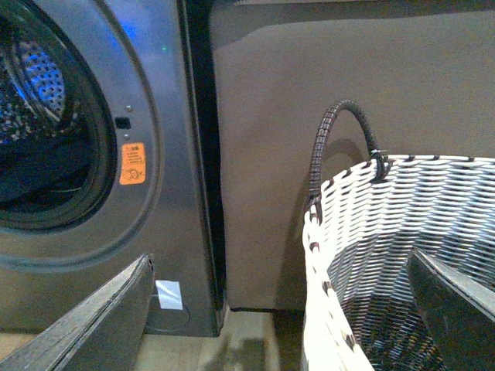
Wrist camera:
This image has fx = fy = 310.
[request] How far ahead of the fingertips, along the approach axis, is the grey-white woven basket at (402, 209)?
[A] 27.7 cm [B] 8.9 cm [C] 15.7 cm
[reply] A
[request] teleop check: sideways distance from claw to the grey-white woven basket at (402, 209)?
[A] left 20.4 cm [B] right 20.4 cm
[reply] B
